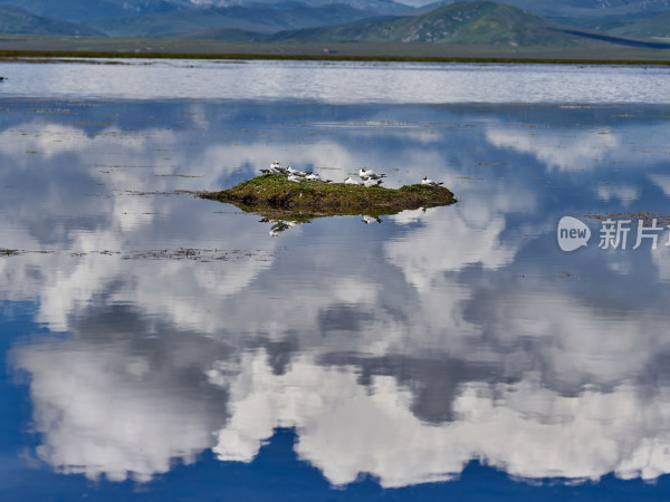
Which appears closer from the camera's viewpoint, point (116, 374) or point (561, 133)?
point (116, 374)

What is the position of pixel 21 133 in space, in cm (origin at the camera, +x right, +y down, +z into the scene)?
(-2038, -767, 6366)

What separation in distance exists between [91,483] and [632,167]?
41.3 m

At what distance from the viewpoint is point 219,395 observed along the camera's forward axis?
15460mm

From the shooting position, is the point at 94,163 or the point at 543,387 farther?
the point at 94,163

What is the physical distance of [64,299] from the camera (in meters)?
21.3

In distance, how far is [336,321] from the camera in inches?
773

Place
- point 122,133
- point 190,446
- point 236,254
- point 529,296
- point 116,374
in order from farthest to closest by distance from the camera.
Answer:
point 122,133 → point 236,254 → point 529,296 → point 116,374 → point 190,446

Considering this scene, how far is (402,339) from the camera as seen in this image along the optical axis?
18.5 m

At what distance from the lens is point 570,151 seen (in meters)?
57.4

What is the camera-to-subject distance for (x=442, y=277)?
949 inches

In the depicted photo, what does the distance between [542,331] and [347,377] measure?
474 centimetres

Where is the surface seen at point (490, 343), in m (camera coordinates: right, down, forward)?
(2.94, 1.74, 18.30)

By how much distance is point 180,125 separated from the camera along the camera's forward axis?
237 ft

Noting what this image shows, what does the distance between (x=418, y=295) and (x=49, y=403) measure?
9511mm

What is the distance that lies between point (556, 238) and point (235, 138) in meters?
36.0

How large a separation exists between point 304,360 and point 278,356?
1.73ft

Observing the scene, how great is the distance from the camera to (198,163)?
161ft

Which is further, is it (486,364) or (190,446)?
(486,364)

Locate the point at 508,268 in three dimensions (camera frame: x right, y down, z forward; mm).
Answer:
(4496, 449, 25083)

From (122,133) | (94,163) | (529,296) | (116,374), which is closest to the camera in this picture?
(116,374)

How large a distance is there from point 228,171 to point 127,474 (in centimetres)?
3402

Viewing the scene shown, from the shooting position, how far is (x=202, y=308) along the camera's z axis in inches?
812
